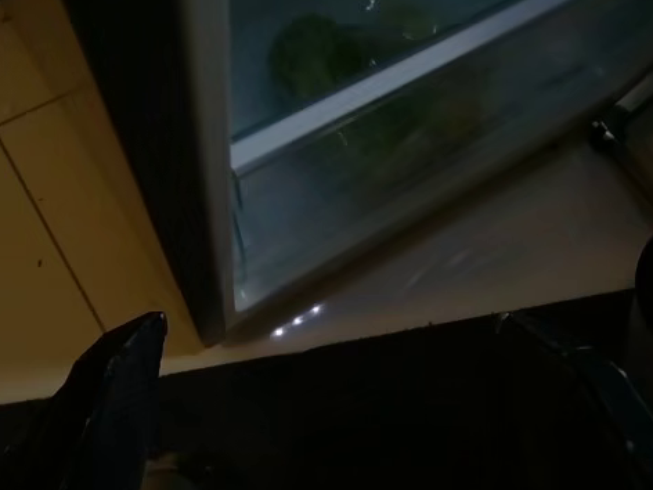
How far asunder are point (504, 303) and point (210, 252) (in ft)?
1.23

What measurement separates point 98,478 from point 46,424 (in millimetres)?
10

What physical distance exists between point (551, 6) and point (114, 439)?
33.4cm

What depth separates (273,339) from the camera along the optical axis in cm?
52.4

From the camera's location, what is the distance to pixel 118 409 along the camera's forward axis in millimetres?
80

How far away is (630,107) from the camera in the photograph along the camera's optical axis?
608mm

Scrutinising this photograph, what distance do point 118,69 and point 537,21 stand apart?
25.5 centimetres

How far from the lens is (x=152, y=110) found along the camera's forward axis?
17.4 centimetres

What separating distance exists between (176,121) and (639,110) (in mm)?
576

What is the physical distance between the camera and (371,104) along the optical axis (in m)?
0.28

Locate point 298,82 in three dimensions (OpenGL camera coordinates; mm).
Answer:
(-24, 137, -467)

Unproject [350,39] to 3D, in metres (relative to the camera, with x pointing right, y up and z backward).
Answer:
(0.021, 0.177, -0.480)

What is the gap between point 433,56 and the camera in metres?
0.28

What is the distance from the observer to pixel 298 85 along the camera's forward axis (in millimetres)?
466

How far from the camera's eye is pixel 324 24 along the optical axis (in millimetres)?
483

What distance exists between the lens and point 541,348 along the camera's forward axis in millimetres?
92

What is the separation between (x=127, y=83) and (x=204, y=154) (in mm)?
48

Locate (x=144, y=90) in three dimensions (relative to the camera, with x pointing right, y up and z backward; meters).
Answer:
(-0.055, 0.047, -0.165)
